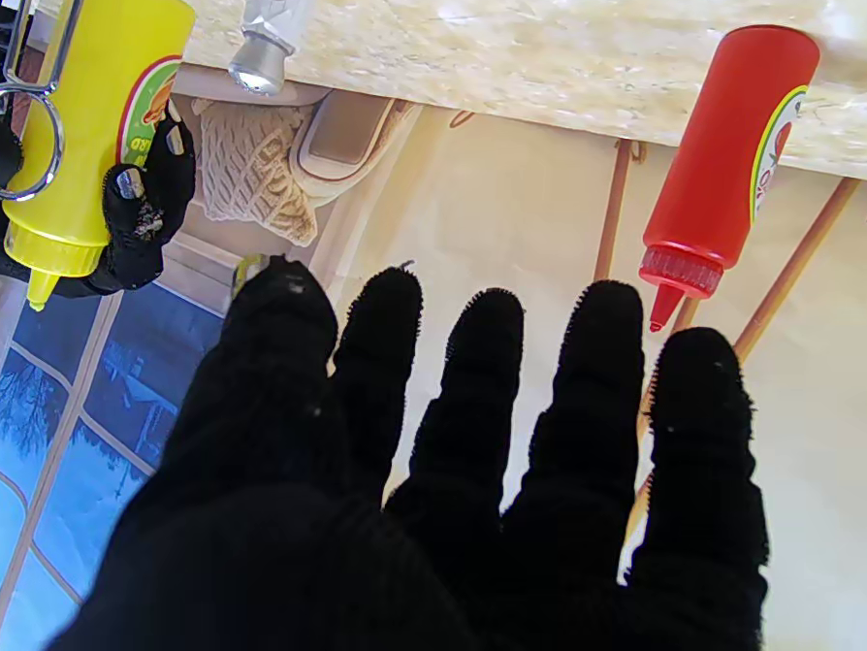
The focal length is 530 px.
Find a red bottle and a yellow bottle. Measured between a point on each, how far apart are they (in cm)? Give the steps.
Red bottle: pixel (719, 166), depth: about 26.3 cm
Yellow bottle: pixel (91, 116), depth: about 21.8 cm
Difference in the image plane: about 28.7 cm
Depth difference = 26.3 - 21.8 = 4.5 cm
Straight-line distance = sqrt(difference in the image plane^2 + depth difference^2) = sqrt(28.7^2 + 4.5^2) = 29.1 cm
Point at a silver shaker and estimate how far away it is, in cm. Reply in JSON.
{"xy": [272, 26], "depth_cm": 33.9}
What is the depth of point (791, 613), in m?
0.38
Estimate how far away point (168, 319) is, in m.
0.67
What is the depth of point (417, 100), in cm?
55.9
